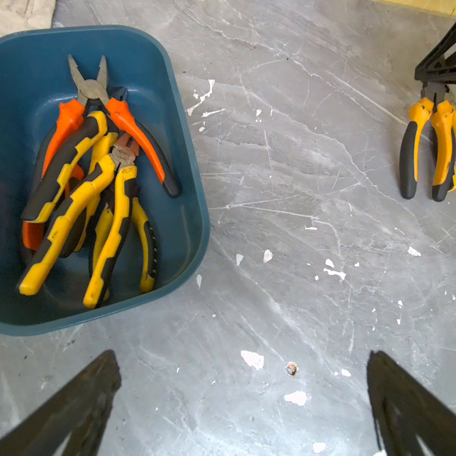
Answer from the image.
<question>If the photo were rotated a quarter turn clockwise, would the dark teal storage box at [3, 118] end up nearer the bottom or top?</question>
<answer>Top.</answer>
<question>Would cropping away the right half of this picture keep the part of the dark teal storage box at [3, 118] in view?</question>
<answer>Yes.</answer>
